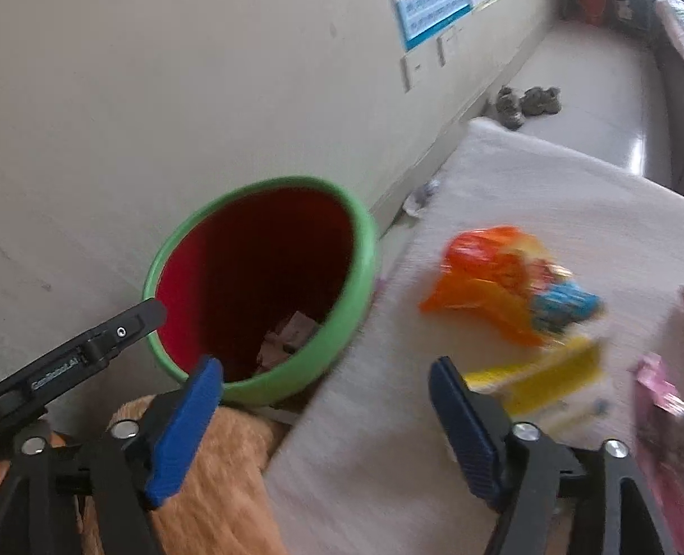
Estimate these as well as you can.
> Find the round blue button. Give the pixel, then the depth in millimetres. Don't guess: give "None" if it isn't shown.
None
> Point to the bin. Don't guess: give "None" if it isn't shown.
352,227
> Between pixel 581,391 and pixel 478,172, which is nearer the lens?
Pixel 581,391.
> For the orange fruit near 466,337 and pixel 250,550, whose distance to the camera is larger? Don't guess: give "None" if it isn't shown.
None
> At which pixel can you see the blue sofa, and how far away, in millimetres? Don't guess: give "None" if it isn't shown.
None
